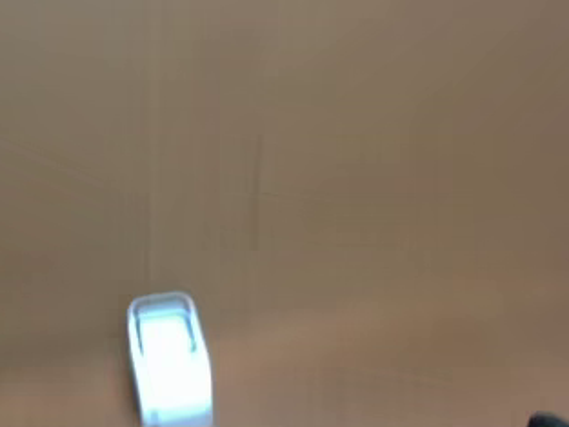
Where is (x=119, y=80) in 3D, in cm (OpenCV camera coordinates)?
(-17.9, -14.4, 62.9)

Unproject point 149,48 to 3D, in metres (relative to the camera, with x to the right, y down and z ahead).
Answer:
(-0.145, -0.177, 0.626)

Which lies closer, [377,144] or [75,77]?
[75,77]

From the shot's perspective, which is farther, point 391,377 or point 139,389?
point 391,377

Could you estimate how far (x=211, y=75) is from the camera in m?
0.67

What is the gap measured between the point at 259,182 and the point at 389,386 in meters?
0.34

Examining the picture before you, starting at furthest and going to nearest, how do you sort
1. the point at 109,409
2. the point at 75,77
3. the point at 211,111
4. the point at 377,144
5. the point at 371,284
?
the point at 371,284 > the point at 377,144 > the point at 109,409 > the point at 211,111 > the point at 75,77

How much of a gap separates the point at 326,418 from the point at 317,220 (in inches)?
10.44

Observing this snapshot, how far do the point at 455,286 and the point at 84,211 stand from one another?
2.062 ft

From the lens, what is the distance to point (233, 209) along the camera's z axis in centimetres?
76.9

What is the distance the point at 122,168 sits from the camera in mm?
679

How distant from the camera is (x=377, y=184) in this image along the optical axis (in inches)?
33.25

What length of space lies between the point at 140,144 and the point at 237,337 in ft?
1.14

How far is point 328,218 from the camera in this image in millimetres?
839

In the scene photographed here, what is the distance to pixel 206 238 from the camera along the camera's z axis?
0.77m

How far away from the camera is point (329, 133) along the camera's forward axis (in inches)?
30.36

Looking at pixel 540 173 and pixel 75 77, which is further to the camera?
pixel 540 173

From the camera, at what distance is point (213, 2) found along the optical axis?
0.63 metres

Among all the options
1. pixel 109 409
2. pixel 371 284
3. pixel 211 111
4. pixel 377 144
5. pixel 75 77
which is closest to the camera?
pixel 75 77

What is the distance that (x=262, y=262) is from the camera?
830 millimetres

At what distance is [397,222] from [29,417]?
57.6 centimetres

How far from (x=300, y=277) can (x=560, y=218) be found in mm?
477

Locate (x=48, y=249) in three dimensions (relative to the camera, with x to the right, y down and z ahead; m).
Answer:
(-0.286, 0.044, 0.689)
